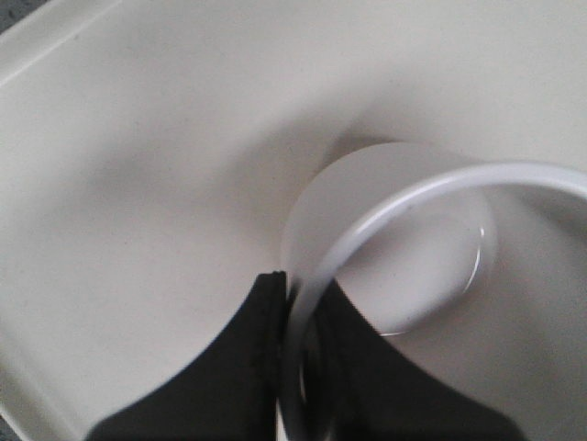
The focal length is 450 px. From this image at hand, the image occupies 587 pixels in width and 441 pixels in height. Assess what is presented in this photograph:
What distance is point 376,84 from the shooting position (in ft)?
0.625

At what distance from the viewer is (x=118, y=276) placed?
18.4 cm

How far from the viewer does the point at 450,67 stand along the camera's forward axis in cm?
19.3

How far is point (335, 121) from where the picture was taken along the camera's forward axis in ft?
0.622

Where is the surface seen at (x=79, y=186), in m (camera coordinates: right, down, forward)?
(-0.086, -0.005, 0.182)

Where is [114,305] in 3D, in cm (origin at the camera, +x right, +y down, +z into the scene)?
(-7.3, 4.3, 18.5)

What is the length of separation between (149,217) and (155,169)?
0.020 meters

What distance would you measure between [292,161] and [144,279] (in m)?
0.078

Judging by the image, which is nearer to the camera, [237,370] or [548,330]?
[237,370]

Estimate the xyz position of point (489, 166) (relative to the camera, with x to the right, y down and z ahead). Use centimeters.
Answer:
(4.0, -0.7, 9.2)

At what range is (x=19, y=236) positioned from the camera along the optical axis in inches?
7.09

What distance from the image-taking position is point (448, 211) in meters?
0.180

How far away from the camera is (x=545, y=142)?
198 mm

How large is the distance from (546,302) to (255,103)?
132 mm

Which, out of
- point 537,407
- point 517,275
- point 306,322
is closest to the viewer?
point 306,322

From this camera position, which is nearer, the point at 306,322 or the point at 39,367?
the point at 306,322

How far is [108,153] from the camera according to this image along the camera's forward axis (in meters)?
0.182

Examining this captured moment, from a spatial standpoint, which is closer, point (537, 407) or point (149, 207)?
point (537, 407)

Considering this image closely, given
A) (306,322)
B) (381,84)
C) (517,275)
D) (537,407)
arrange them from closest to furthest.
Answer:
(306,322) → (537,407) → (517,275) → (381,84)

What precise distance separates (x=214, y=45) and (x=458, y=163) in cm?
10.8

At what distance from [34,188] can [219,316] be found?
90 millimetres

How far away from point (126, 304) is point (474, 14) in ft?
0.622

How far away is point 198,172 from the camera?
0.609ft
